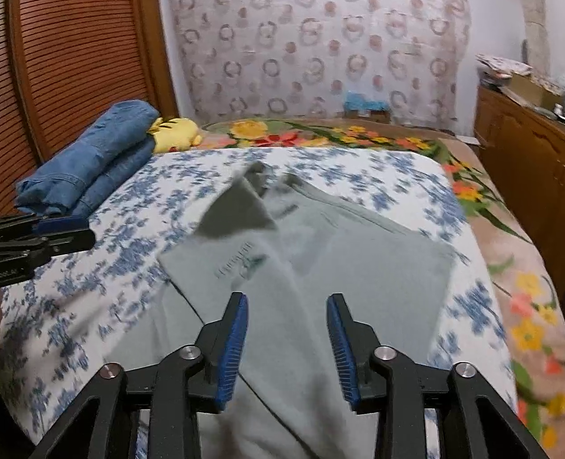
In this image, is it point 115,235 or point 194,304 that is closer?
point 194,304

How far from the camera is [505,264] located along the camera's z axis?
1.659 feet

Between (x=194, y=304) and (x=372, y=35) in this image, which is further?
(x=372, y=35)

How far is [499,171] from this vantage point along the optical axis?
1.369 meters

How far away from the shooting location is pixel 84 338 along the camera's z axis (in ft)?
0.624

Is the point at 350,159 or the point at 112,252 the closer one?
the point at 112,252

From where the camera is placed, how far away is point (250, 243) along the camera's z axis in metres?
0.245

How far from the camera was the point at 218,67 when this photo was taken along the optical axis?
6.329 feet

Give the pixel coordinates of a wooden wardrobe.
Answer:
(66,43)

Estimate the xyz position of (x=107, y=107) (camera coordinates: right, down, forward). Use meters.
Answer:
(-0.754, -0.527, 0.937)

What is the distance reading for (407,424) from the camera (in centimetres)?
4.7

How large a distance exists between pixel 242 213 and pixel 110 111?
0.458 meters

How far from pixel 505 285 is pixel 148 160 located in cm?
79.7

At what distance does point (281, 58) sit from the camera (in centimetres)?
179.4

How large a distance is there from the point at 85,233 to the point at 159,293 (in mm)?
84

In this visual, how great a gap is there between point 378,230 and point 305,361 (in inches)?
6.19

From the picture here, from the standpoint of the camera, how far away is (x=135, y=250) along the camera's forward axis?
0.280m

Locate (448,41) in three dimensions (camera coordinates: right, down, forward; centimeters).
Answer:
(115.6, -132.8, 135.5)

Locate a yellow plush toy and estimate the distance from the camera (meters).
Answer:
[175,133], 1.144 meters
